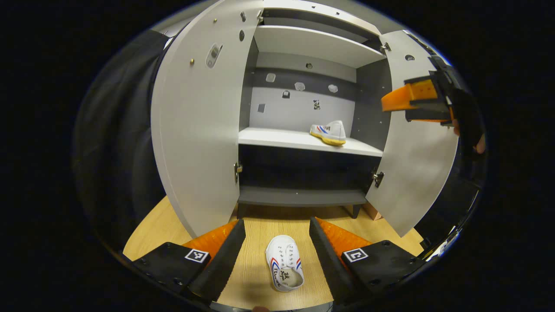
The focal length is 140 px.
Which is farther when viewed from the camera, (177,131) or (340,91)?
(340,91)

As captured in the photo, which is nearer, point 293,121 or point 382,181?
point 382,181

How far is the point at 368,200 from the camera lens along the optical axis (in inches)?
15.77

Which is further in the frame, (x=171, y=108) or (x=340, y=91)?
(x=340, y=91)

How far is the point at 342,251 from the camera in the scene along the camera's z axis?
0.072 m

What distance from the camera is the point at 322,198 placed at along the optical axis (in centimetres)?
43.4

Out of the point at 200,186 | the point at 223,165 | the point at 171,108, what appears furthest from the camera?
the point at 223,165

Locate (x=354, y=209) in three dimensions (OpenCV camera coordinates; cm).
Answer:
(31.2, 24.3, 46.3)

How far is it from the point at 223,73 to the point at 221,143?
14.6cm

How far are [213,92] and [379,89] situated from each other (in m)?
0.535

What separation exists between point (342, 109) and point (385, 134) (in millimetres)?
271

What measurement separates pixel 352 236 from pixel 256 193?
0.385m

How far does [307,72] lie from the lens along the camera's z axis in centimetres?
48.8

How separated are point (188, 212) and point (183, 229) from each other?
37.8cm

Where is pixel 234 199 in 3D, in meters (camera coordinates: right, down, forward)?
(-0.124, 0.138, 0.371)

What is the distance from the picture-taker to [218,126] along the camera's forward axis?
22.1 cm

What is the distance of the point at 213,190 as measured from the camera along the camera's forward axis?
22.8 cm

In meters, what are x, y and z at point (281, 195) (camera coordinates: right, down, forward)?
(0.012, 0.144, 0.445)

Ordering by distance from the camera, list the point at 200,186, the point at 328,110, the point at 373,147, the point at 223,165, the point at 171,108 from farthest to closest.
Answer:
the point at 328,110 → the point at 373,147 → the point at 223,165 → the point at 200,186 → the point at 171,108

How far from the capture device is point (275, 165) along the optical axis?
0.625 meters

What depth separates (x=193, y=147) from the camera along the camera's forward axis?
151mm

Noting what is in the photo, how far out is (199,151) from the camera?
16.7cm

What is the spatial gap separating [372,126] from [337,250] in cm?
51.0
